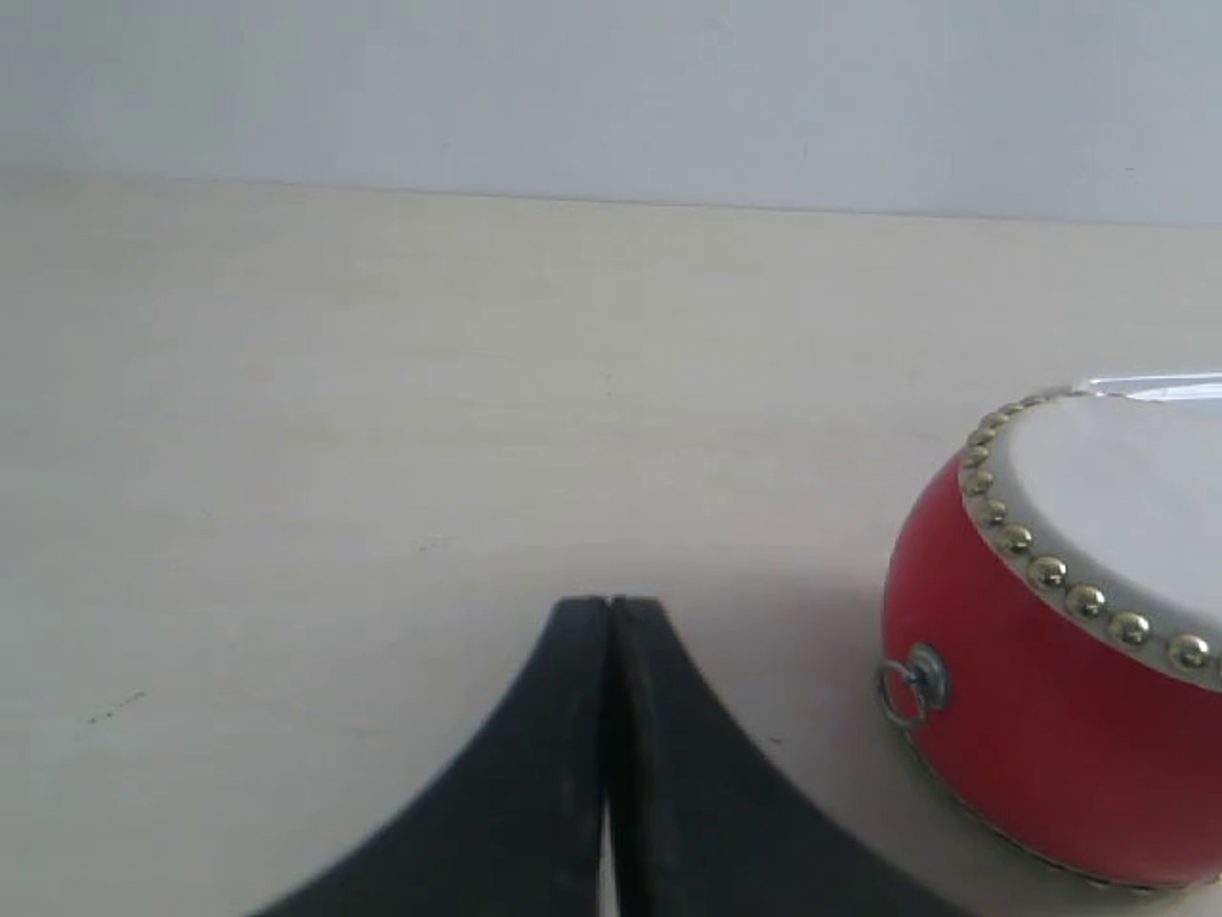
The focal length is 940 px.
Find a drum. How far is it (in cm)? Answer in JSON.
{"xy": [1032, 746], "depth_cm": 25.0}
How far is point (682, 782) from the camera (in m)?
0.076
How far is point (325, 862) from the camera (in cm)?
26.6
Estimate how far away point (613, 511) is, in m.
0.397
